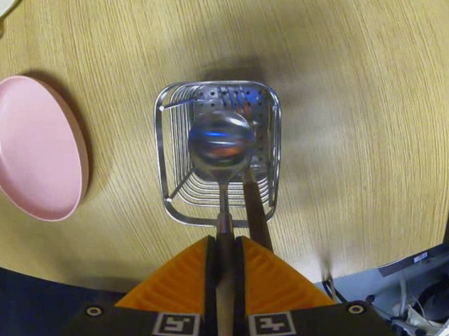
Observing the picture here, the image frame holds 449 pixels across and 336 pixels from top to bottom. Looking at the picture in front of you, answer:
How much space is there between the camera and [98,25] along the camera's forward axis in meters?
0.238

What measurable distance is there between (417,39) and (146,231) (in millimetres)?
397

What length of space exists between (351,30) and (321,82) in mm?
67

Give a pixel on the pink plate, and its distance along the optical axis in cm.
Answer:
(34,149), 30.4 cm

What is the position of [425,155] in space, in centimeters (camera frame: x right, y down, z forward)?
(22.0, -0.6, 24.5)

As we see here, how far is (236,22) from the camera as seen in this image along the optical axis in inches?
8.64

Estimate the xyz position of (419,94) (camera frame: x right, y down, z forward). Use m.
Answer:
(0.198, -0.078, 0.218)

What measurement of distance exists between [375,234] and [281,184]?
0.147 metres

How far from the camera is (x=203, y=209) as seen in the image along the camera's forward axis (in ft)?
1.002

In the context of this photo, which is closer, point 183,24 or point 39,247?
point 183,24

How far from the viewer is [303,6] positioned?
0.665 ft

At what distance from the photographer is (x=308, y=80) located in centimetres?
23.3

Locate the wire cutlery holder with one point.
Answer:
(164,153)

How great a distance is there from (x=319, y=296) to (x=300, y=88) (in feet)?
0.678

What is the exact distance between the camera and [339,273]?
0.332 m

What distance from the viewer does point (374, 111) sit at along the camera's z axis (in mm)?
235

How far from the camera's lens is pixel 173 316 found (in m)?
0.074

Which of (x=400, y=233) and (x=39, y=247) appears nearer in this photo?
(x=400, y=233)

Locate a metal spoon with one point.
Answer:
[221,140]
